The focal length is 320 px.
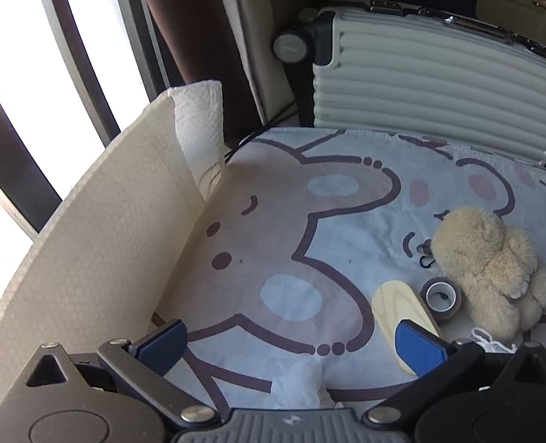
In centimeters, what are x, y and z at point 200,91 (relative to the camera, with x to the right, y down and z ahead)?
(-8.9, -15.8, 35.4)

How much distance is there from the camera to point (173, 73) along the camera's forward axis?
0.442m

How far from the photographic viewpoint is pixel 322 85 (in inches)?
16.91

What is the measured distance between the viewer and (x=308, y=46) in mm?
387

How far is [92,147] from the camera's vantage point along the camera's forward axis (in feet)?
1.201

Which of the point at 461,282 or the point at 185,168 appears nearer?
the point at 461,282

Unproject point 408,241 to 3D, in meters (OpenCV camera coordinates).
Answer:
(0.153, 0.021, 0.335)

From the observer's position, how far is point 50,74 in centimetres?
26.5

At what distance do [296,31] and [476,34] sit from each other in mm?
258

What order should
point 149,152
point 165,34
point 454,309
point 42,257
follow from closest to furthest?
point 42,257, point 454,309, point 149,152, point 165,34

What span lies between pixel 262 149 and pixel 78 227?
0.296m

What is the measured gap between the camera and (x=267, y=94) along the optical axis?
1.515ft

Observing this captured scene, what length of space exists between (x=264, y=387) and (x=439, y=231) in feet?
0.746

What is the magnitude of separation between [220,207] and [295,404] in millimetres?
271

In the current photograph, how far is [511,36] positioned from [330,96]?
1.080ft

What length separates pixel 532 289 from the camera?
0.738 ft

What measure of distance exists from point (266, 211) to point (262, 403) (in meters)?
0.225

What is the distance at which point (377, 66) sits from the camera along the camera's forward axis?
38.3cm

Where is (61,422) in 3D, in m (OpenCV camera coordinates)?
(-0.048, 0.042, 0.047)

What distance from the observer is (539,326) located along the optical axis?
0.239 m

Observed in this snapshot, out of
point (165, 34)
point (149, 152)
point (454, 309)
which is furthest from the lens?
point (165, 34)

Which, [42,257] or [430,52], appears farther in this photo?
[430,52]

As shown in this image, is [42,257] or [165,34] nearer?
[42,257]
